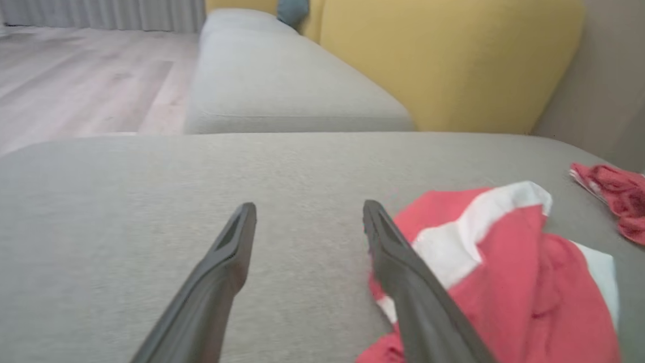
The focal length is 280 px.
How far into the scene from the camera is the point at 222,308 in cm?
6.8

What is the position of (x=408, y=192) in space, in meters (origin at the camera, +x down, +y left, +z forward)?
(0.013, -0.100, 0.329)

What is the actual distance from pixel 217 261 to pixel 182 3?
3844 millimetres

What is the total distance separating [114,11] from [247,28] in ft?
8.37

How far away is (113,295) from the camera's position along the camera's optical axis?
0.604 feet

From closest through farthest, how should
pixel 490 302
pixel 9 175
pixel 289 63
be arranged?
pixel 490 302, pixel 9 175, pixel 289 63

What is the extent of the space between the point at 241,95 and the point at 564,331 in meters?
0.63

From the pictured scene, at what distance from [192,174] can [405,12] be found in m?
0.80

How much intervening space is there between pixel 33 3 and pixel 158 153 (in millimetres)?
3969

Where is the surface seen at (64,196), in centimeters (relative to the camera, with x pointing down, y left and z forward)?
(1.5, 26.0, 25.8)

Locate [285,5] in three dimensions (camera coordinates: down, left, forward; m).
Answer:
(-1.107, 0.236, 1.726)

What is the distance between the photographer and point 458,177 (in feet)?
1.23

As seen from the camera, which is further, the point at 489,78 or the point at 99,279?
the point at 489,78

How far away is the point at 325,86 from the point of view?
28.03 inches

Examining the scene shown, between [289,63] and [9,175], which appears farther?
[289,63]

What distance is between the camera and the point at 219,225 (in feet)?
0.82

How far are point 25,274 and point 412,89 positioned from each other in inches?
32.64

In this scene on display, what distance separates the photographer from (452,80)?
2.175ft

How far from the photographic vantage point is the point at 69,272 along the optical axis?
19.2cm

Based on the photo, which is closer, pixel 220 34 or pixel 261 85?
pixel 261 85

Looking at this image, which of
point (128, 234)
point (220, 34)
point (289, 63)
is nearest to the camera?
point (128, 234)

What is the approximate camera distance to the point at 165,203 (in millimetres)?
265

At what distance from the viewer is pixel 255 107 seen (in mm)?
594
